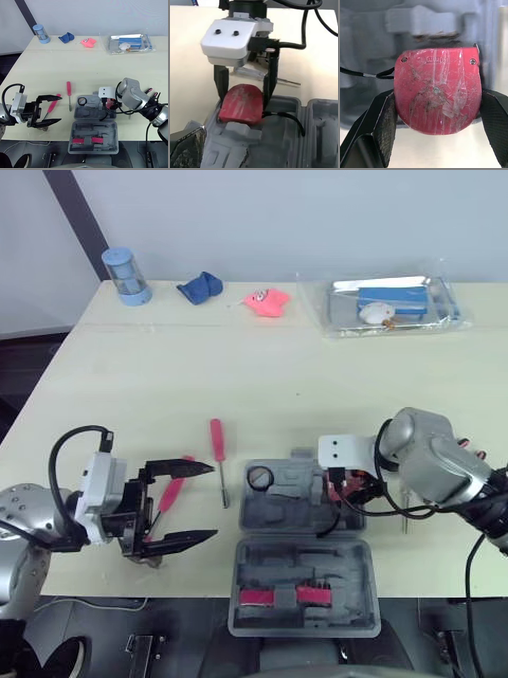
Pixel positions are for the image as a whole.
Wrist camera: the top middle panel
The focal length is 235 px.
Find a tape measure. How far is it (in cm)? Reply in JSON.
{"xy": [241, 102], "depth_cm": 31.8}
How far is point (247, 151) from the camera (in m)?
0.272
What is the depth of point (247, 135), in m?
0.291
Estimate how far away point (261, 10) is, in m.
0.281
